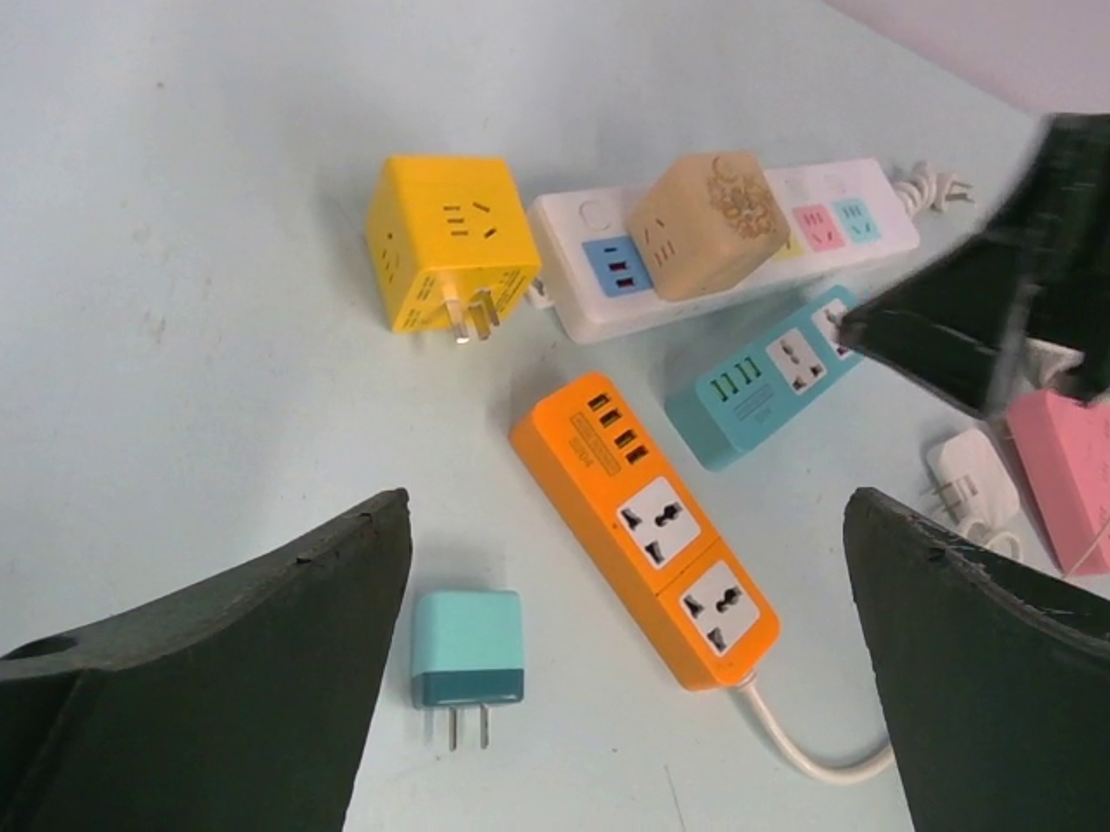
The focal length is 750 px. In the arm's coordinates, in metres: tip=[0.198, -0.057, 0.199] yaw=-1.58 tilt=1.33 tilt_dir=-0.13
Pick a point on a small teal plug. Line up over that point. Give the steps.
Small teal plug: pixel (467, 623)
Spot straight below the gripper: (427, 632)
Gap right in the picture ≈ 0.015 m
Gap up in the picture ≈ 0.004 m
Picture right, in the arm's axes = (cos(yaw), sin(yaw)) = (cos(-1.58), sin(-1.58)) = (-0.009, -1.000)
Picture up, in the arm's axes = (-sin(yaw), cos(yaw)) = (1.000, -0.009)
Move = gap right × picture right + gap up × picture up = 0.015 × (-0.009, -1.000) + 0.004 × (1.000, -0.009) = (0.004, -0.015) m
New position = tip + move = (0.198, -0.057) + (0.004, -0.015) = (0.202, -0.072) m
Length of the move = √(0.004² + (-0.015)²) = 0.016 m
Lined up before moving (within 0.02 m)? 0.016 < 0.02, so yes
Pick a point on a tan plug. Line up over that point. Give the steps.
Tan plug: pixel (706, 221)
Spot straight below the gripper: (427, 632)
Gap right in the picture ≈ 0.097 m
Gap up in the picture ≈ 0.190 m
Picture right, in the arm's axes = (cos(yaw), sin(yaw)) = (cos(-1.58), sin(-1.58)) = (-0.009, -1.000)
Picture up, in the arm's axes = (-sin(yaw), cos(yaw)) = (1.000, -0.009)
Move = gap right × picture right + gap up × picture up = 0.097 × (-0.009, -1.000) + 0.190 × (1.000, -0.009) = (0.189, -0.099) m
New position = tip + move = (0.198, -0.057) + (0.189, -0.099) = (0.387, -0.156) m
Length of the move = √(0.189² + (-0.099)²) = 0.213 m
Lined up before moving (within 0.02 m)? 0.213 ≥ 0.02, so no
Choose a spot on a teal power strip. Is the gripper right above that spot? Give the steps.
Teal power strip: pixel (743, 399)
Spot straight below the gripper: (427, 632)
Gap right in the picture ≈ 0.154 m
Gap up in the picture ≈ 0.132 m
Picture right, in the arm's axes = (cos(yaw), sin(yaw)) = (cos(-1.58), sin(-1.58)) = (-0.009, -1.000)
Picture up, in the arm's axes = (-sin(yaw), cos(yaw)) = (1.000, -0.009)
Move = gap right × picture right + gap up × picture up = 0.154 × (-0.009, -1.000) + 0.132 × (1.000, -0.009) = (0.131, -0.155) m
New position = tip + move = (0.198, -0.057) + (0.131, -0.155) = (0.329, -0.212) m
Length of the move = √(0.131² + (-0.155)²) = 0.203 m
Lined up (within 0.02 m)? 0.203 ≥ 0.02, so no
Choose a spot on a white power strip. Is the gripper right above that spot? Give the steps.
White power strip: pixel (850, 221)
Spot straight below the gripper: (427, 632)
Gap right in the picture ≈ 0.254 m
Gap up in the picture ≈ 0.290 m
Picture right, in the arm's axes = (cos(yaw), sin(yaw)) = (cos(-1.58), sin(-1.58)) = (-0.009, -1.000)
Picture up, in the arm's axes = (-sin(yaw), cos(yaw)) = (1.000, -0.009)
Move = gap right × picture right + gap up × picture up = 0.254 × (-0.009, -1.000) + 0.290 × (1.000, -0.009) = (0.288, -0.257) m
New position = tip + move = (0.198, -0.057) + (0.288, -0.257) = (0.486, -0.314) m
Length of the move = √(0.288² + (-0.257)²) = 0.386 m
Lined up (within 0.02 m)? 0.386 ≥ 0.02, so no
